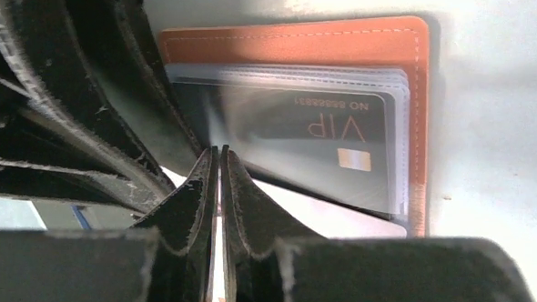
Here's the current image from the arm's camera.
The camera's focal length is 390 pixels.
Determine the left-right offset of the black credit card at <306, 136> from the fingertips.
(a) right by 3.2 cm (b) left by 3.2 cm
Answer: a
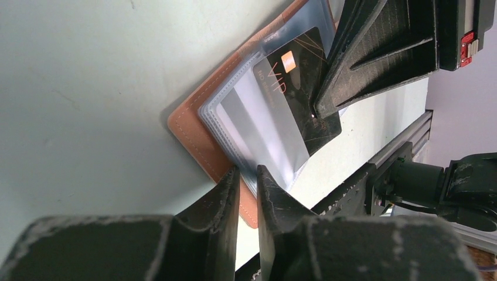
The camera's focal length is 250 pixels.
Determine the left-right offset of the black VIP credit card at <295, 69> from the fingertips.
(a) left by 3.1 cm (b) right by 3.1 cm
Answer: b
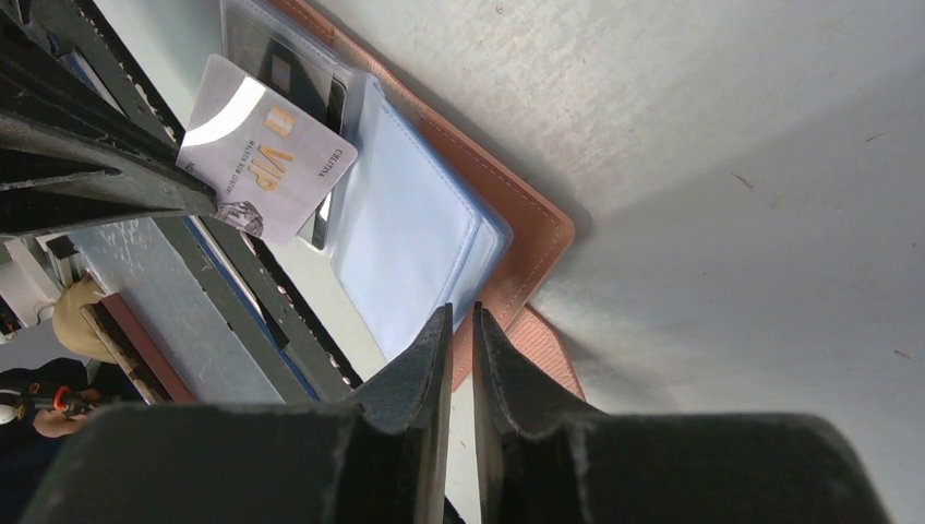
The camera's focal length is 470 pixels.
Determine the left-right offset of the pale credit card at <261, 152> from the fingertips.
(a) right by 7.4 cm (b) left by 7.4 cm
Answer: b
